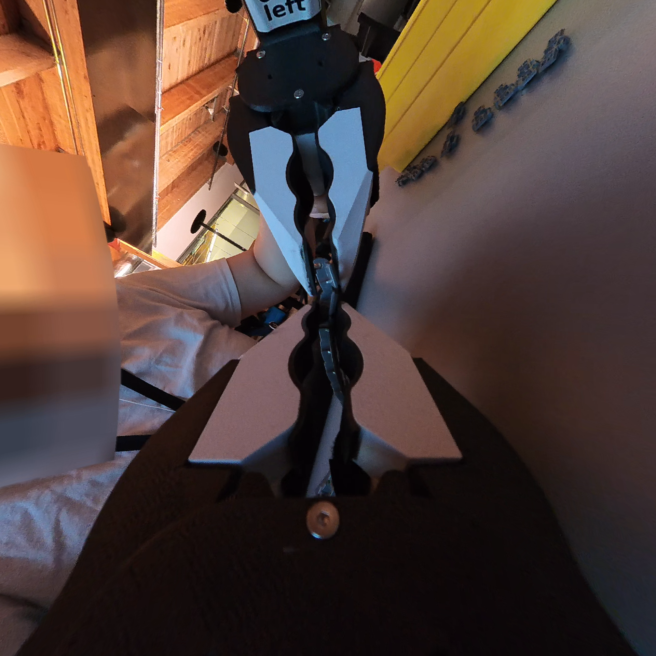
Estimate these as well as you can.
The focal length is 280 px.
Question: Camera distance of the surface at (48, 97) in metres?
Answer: Measured from the camera, the surface at (48, 97) is 2.758 m away.

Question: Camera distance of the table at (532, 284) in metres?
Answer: Measured from the camera, the table at (532, 284) is 0.131 m away.

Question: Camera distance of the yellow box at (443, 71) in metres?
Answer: Measured from the camera, the yellow box at (443, 71) is 0.311 m away.

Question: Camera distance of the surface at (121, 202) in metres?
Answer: Measured from the camera, the surface at (121, 202) is 3.868 m away.

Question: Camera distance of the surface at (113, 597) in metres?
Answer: Measured from the camera, the surface at (113, 597) is 0.041 m away.

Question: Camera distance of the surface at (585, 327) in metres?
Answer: Measured from the camera, the surface at (585, 327) is 0.102 m away.

